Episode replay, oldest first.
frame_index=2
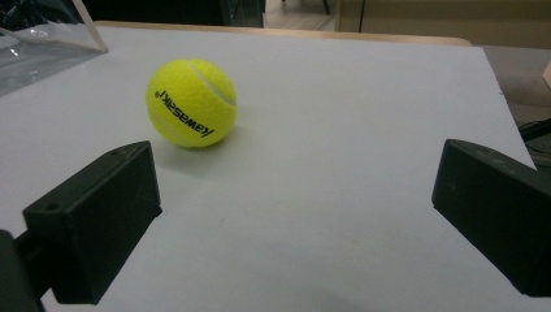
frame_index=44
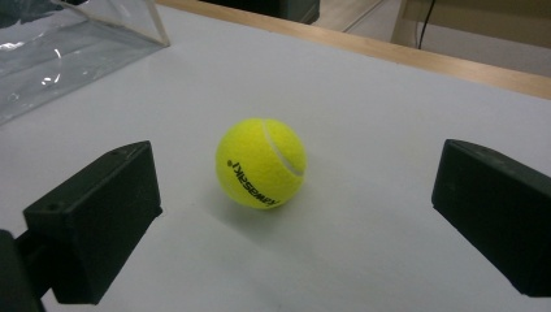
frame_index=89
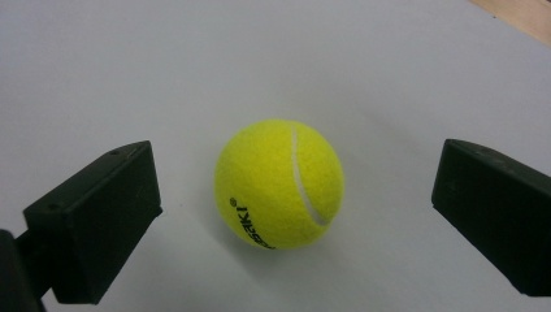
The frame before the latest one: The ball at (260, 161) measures 6.1 centimetres across.
